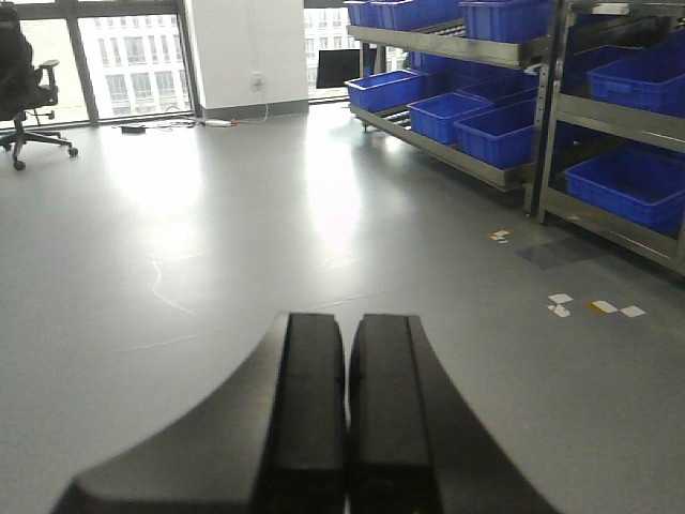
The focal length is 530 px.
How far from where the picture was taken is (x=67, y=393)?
145.7 cm

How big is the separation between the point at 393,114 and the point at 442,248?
164.3 cm

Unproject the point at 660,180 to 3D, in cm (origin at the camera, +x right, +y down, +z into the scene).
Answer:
(128.7, -21.3, 208.8)

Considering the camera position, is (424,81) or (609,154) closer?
(609,154)

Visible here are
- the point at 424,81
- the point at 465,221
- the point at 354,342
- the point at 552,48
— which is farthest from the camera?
the point at 424,81

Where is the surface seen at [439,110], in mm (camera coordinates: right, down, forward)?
(623, -712, 3050)

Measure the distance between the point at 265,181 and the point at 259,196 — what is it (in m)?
0.243

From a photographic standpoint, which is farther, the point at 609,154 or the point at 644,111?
the point at 609,154

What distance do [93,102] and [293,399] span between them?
4833 mm

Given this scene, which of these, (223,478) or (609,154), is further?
(609,154)

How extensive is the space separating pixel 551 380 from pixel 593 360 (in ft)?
0.535

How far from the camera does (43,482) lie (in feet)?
3.903

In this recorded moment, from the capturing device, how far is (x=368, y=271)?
6.559ft

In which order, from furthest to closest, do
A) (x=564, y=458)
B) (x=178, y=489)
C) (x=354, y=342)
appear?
1. (x=564, y=458)
2. (x=354, y=342)
3. (x=178, y=489)

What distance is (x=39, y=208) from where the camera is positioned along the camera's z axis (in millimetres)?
2770

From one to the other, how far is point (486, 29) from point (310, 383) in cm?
243.6

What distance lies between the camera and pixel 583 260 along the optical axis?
6.580 ft

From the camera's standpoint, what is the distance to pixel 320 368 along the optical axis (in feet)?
0.329

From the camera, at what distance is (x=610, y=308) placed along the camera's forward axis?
1.708m

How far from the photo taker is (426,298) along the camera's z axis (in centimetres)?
181.1

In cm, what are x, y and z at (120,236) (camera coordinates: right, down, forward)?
(-94.9, 0.6, 240.3)

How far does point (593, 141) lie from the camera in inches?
95.55
